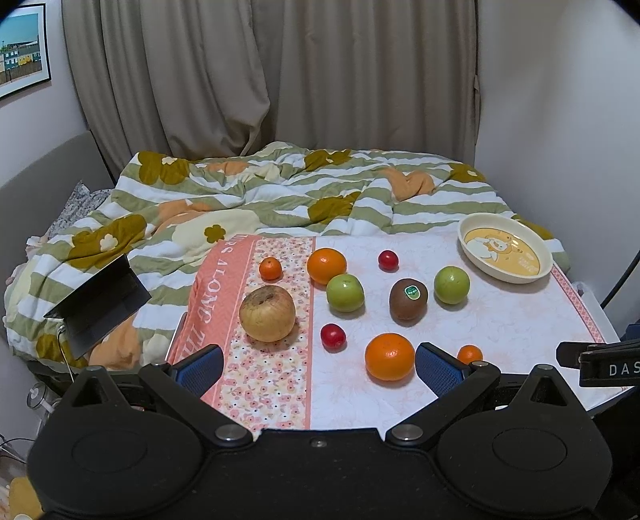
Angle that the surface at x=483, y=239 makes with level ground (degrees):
4°
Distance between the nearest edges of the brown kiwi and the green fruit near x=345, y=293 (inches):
1.5 inches
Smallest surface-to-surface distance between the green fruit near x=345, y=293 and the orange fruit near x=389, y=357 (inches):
2.7 inches
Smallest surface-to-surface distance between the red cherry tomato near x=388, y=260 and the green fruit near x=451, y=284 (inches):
2.9 inches
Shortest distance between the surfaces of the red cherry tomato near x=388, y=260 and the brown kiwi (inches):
2.5 inches
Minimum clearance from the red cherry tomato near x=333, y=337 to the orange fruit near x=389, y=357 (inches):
1.5 inches
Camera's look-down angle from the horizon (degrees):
39°
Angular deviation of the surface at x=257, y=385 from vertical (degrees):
90°
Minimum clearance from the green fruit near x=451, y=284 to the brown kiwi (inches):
1.0 inches
